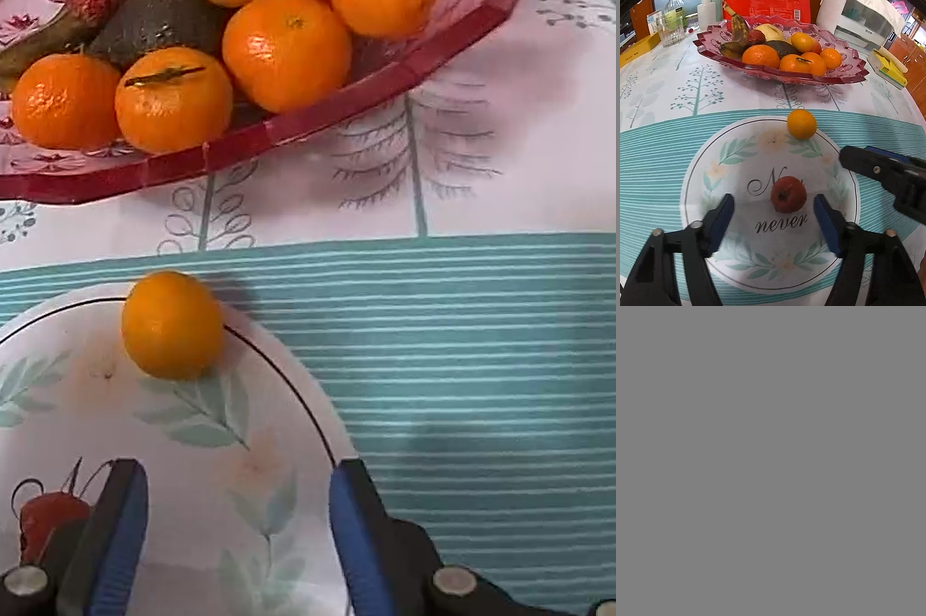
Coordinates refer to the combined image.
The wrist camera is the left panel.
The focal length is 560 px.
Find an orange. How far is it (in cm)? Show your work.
Pixel: (174, 323)
Opposite edges: (172, 271), (172, 381)
Span in pixels = 381 − 271 = 110 px
Real span ≈ 3.4 cm
Distance from the camera = focal length × real span / span in pixels = 560 × 3.4 / 110 = 17.3 cm
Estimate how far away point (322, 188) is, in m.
0.201
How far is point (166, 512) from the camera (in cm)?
17.4
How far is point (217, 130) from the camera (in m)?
0.178
